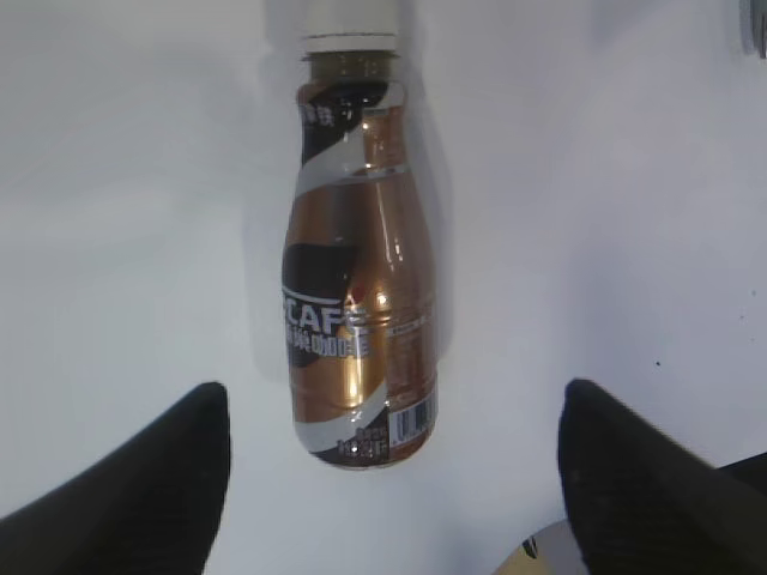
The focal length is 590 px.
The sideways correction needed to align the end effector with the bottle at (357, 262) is 0.012 m to the left.
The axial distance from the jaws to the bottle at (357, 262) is 0.081 m.
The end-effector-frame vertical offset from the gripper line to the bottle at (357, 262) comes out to 0.005 m up.
